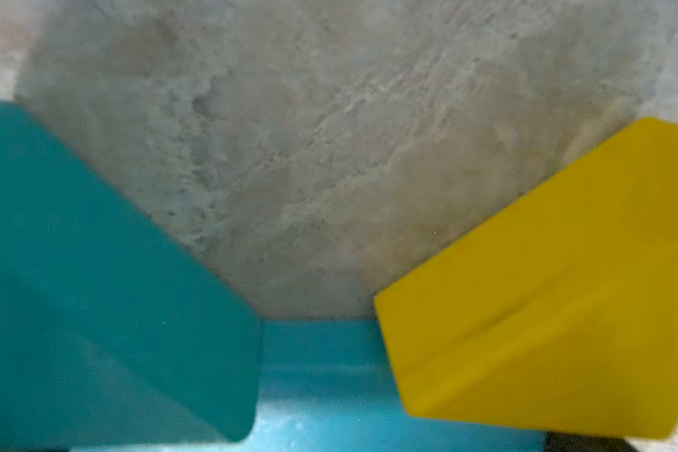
Q: From the camera's view, does the teal cuboid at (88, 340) sit left or right of the gripper?
A: left
Q: What is the camera-frame offset (left/right, up/down, forward/back) of the teal cuboid at (88, 340) relative to the blue block at (333, 440)? [centimetres]
A: 3.5 to the left, then 2.4 up, then 2.2 back
